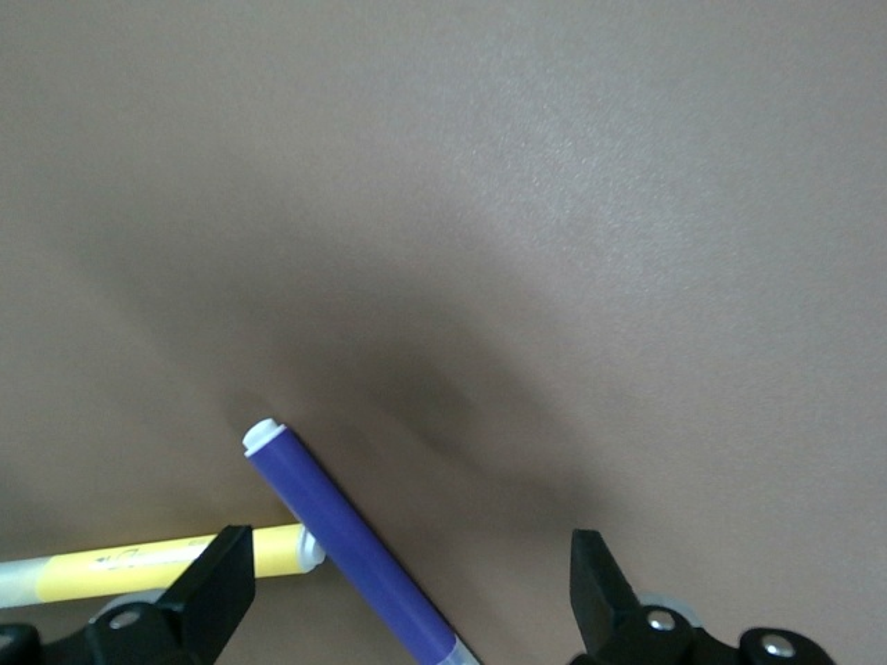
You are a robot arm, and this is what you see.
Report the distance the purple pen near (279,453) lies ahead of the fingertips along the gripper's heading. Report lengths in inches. Around 0.3 inches
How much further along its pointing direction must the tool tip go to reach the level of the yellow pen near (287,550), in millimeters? Around 11 millimeters
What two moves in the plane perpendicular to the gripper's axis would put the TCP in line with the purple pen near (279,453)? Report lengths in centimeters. 4.3 centimeters left, 2.5 centimeters up
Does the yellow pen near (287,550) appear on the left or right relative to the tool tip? Left
